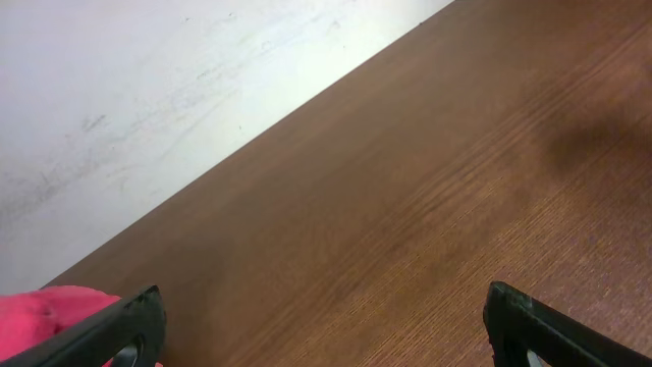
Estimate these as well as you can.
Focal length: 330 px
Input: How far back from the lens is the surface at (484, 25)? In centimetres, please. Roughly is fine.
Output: ~58cm
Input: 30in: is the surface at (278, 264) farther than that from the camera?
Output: No
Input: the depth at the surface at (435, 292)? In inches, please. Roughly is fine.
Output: ~10in
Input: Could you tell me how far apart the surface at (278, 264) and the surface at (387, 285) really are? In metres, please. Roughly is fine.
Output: ~0.13m
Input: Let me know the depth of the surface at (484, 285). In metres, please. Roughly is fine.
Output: ~0.25m
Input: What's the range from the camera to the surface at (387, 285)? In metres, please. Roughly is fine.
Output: ~0.28m
